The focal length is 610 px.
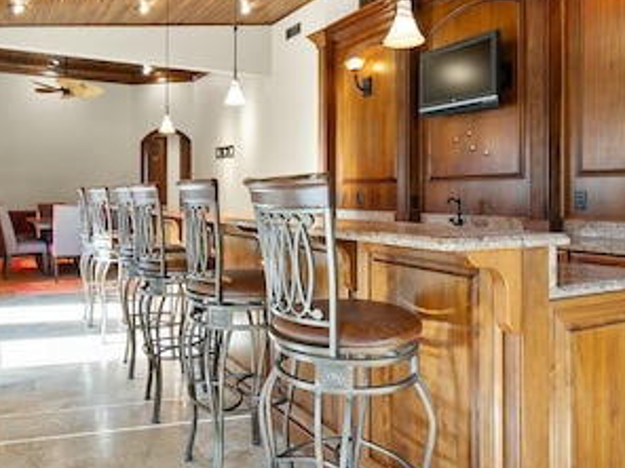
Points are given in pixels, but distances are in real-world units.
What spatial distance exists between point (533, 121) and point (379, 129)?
1.88 metres

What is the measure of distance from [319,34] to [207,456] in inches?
186

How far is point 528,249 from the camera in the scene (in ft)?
5.52

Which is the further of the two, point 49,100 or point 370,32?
point 49,100

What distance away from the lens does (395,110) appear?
5381 millimetres

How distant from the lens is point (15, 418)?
121 inches

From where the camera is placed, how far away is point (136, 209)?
3475 millimetres

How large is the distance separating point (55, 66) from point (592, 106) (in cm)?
860

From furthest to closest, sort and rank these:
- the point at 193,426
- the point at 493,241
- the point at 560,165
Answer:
1. the point at 560,165
2. the point at 193,426
3. the point at 493,241

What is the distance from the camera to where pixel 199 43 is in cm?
711

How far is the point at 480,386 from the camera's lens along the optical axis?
5.94ft

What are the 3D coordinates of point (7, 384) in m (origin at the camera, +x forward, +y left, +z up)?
(3.59, 1.84, -0.90)

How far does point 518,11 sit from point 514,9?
0.06m

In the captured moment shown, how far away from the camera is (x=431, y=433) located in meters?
1.78

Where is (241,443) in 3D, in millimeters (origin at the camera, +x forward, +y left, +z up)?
(2867, 337, -953)

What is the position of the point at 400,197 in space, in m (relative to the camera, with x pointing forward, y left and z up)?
(5.33, -0.74, 0.34)

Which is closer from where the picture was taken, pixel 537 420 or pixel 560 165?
pixel 537 420

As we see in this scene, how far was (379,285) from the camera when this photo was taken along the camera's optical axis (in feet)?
7.34

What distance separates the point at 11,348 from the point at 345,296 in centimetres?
314

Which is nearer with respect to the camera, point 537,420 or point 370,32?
point 537,420

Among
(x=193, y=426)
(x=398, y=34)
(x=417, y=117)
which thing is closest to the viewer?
(x=193, y=426)

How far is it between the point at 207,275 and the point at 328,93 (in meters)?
4.15

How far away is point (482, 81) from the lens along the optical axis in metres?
4.31
